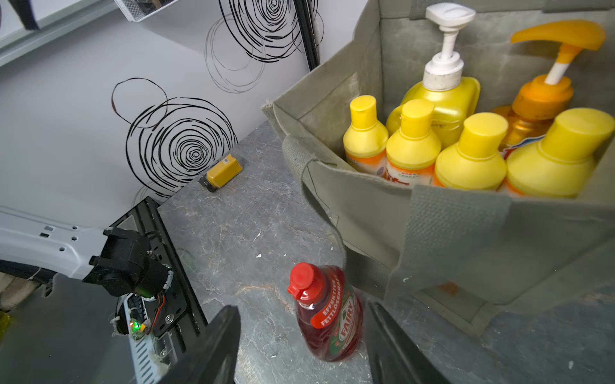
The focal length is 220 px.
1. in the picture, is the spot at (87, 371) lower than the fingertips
Yes.
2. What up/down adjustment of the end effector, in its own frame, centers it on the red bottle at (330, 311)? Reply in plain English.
In the gripper's frame, the vertical correction needed to align with the red bottle at (330, 311) is 8.8 cm down.
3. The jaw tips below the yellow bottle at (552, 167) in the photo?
Yes.
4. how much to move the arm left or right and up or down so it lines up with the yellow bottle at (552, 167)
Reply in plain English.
To face the yellow bottle at (552, 167) head-on, the hand should translate 19.2 cm right and 2.9 cm up.
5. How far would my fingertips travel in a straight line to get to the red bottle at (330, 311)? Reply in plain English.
From the end effector fingertips to the red bottle at (330, 311) it is 11.2 cm.
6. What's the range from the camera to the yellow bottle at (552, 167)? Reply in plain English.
The distance between the lens and the yellow bottle at (552, 167) is 16.5 cm.
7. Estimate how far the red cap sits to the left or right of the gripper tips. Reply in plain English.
The sideways correction needed to align the end effector with the red cap is 0.3 cm right.
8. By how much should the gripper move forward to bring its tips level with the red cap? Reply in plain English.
Projected onto the approach axis, the distance from the fingertips to the red cap comes to 6.5 cm.
